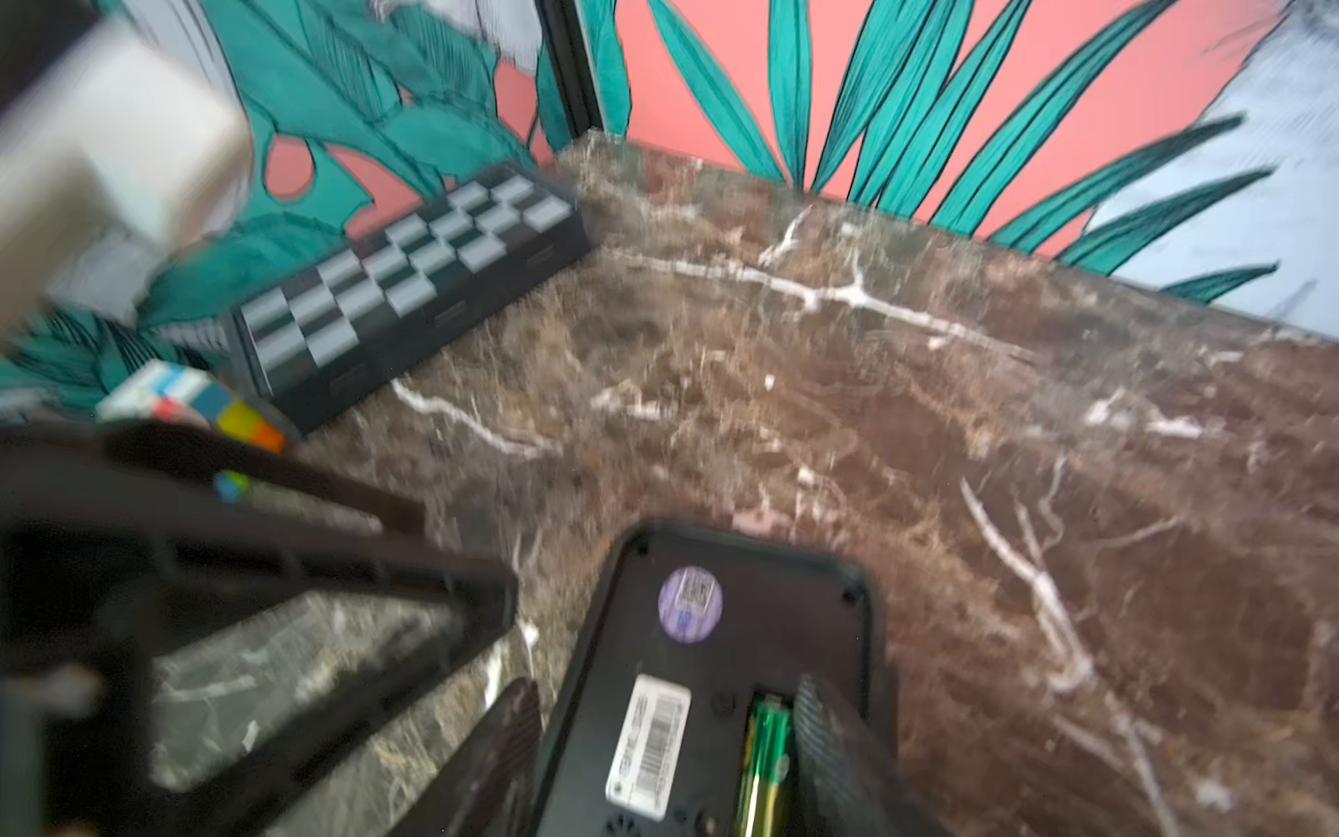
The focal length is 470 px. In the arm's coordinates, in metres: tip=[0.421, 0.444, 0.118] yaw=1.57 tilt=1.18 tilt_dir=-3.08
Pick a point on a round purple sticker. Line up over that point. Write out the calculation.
Round purple sticker: at (690, 594)
Going straight down, the gripper lands at: (699, 753)
Offset right in the picture ≈ -0.001 m
Offset up in the picture ≈ 0.045 m
Picture right, in the arm's axes = (cos(yaw), sin(yaw)) = (cos(1.57), sin(1.57)) = (0.001, 1.000)
Picture up, in the arm's axes = (-sin(yaw), cos(yaw)) = (-1.000, 0.001)
Move = offset right · picture right + offset up · picture up = -0.001 · (0.001, 1.000) + 0.045 · (-1.000, 0.001) = (-0.045, -0.001) m
New position = tip + move = (0.421, 0.444) + (-0.045, -0.001) = (0.376, 0.443) m
Length of the move = √((-0.045)² + (-0.001)²) = 0.045 m
Lined up before the move (within 0.02 m)? 0.045 ≥ 0.02, so no
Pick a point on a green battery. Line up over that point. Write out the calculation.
Green battery: at (764, 789)
Going straight down, the gripper lands at: (699, 753)
Offset right in the picture ≈ 0.018 m
Offset up in the picture ≈ -0.009 m
Picture right, in the arm's axes = (cos(yaw), sin(yaw)) = (cos(1.57), sin(1.57)) = (0.001, 1.000)
Picture up, in the arm's axes = (-sin(yaw), cos(yaw)) = (-1.000, 0.001)
Move = offset right · picture right + offset up · picture up = 0.018 · (0.001, 1.000) + (-0.009) · (-1.000, 0.001) = (0.009, 0.018) m
New position = tip + move = (0.421, 0.444) + (0.009, 0.018) = (0.430, 0.462) m
Length of the move = √(0.009² + 0.018²) = 0.02012 m
Lined up before the move (within 0.02 m)? 0.02012 ≥ 0.02, so no
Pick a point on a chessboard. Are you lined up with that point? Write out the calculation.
Chessboard: at (332, 333)
Going straight down, the gripper lands at: (699, 753)
Offset right in the picture ≈ -0.226 m
Offset up in the picture ≈ 0.215 m
Picture right, in the arm's axes = (cos(yaw), sin(yaw)) = (cos(1.57), sin(1.57)) = (0.001, 1.000)
Picture up, in the arm's axes = (-sin(yaw), cos(yaw)) = (-1.000, 0.001)
Move = offset right · picture right + offset up · picture up = -0.226 · (0.001, 1.000) + 0.215 · (-1.000, 0.001) = (-0.215, -0.226) m
New position = tip + move = (0.421, 0.444) + (-0.215, -0.226) = (0.206, 0.218) m
Length of the move = √((-0.215)² + (-0.226)²) = 0.312 m
Lined up (within 0.02 m)? 0.312 ≥ 0.02, so no
